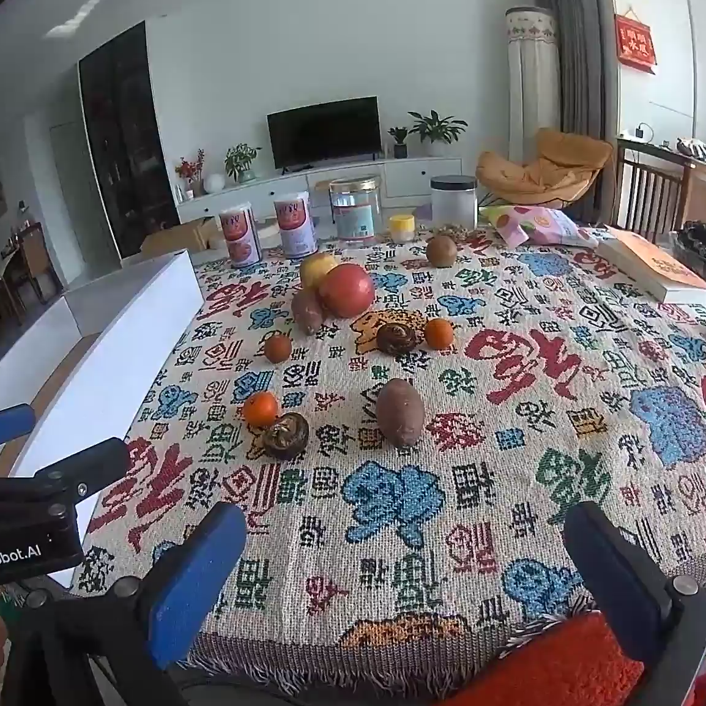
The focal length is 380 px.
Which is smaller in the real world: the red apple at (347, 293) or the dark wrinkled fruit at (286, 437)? The dark wrinkled fruit
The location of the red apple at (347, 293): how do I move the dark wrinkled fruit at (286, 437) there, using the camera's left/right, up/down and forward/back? Right 1.1 inches, up 6.0 inches and forward 5.4 inches
